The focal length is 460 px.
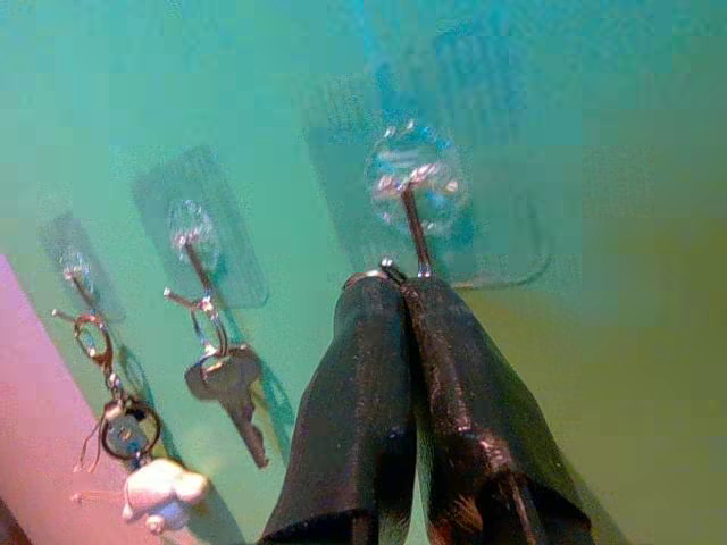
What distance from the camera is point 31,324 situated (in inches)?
11.74

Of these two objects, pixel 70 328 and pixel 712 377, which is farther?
pixel 70 328

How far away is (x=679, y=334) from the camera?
0.303 ft

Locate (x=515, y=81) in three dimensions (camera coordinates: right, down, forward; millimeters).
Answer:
(30, -37, 91)

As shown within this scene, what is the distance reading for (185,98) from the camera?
5.49 inches

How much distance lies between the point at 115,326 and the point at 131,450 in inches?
2.66

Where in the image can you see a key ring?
(373, 274)

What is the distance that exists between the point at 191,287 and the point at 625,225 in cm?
14.6

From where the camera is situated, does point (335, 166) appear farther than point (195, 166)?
No

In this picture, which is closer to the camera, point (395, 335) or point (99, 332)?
point (395, 335)

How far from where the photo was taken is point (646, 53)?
0.258ft

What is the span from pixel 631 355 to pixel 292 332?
9.9 centimetres

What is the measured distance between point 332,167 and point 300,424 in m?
0.073

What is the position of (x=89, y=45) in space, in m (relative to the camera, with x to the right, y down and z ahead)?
(-0.093, -0.075, 0.155)

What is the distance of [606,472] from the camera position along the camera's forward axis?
0.113 metres

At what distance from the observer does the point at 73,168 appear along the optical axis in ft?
0.625

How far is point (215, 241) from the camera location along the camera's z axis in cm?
15.8

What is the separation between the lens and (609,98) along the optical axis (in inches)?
3.31
